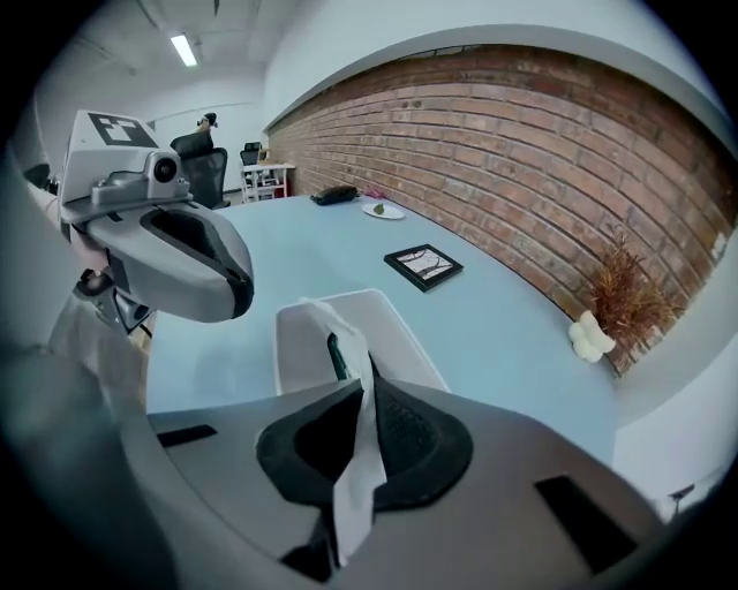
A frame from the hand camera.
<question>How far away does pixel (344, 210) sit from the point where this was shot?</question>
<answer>About 56.8 cm</answer>
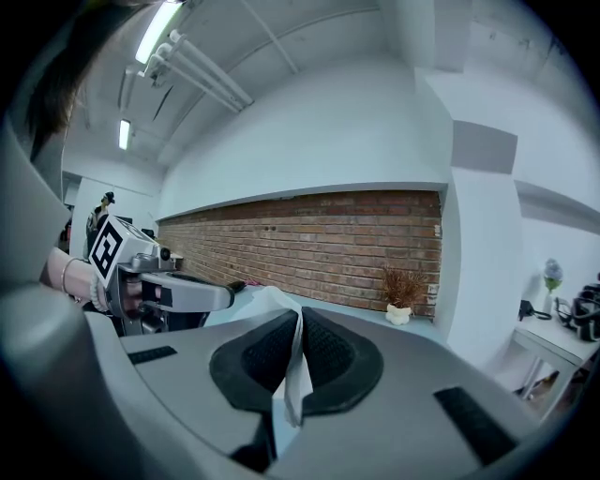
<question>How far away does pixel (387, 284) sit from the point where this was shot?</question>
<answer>About 54.7 cm</answer>
